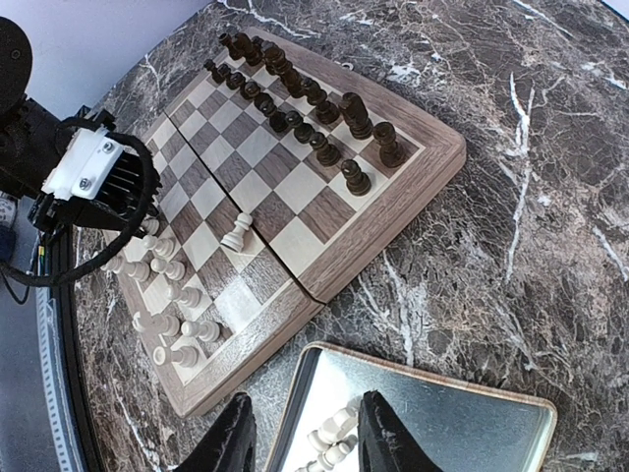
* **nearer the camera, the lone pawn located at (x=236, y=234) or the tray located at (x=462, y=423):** The tray
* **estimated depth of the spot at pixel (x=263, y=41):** 255 millimeters
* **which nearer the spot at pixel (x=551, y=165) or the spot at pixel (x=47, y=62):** The spot at pixel (x=551, y=165)
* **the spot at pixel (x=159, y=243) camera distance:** 264 millimeters
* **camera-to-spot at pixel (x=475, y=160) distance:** 214 millimeters
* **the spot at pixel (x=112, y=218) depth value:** 231 millimeters
